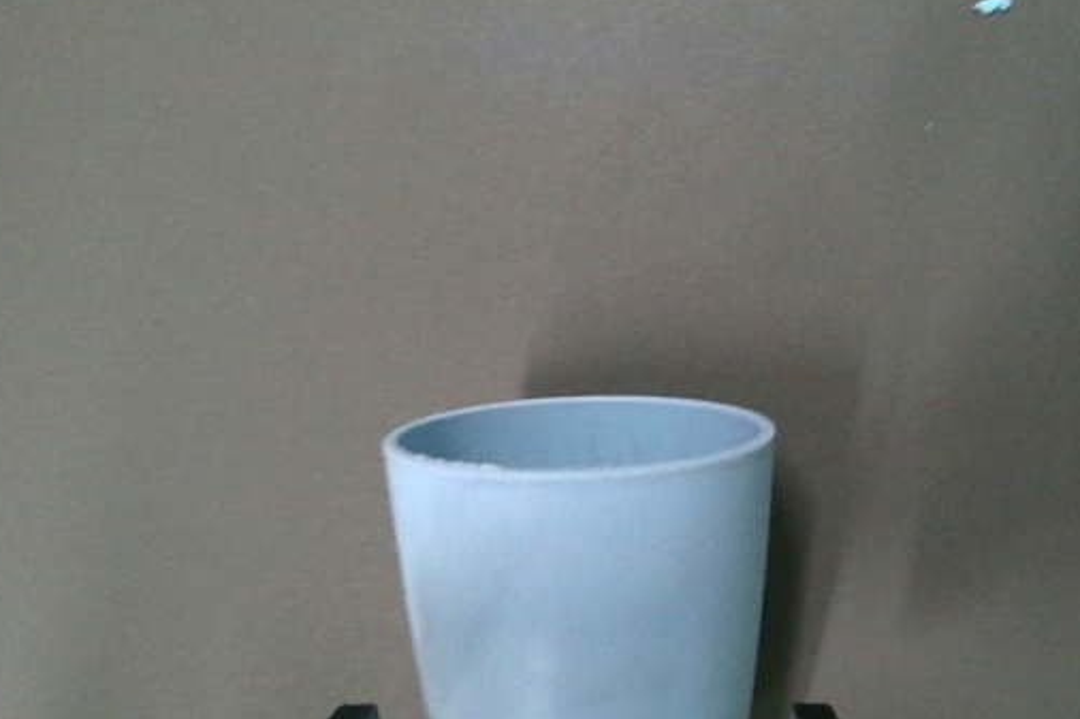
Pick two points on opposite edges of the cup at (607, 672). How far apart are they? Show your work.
Physical size: about 7.0 cm
Endpoints: (419, 672), (754, 672)
Size in the image = 754 - 419 = 335 px
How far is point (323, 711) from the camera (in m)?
0.238
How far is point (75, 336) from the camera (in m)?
0.236
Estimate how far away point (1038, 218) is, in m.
0.190
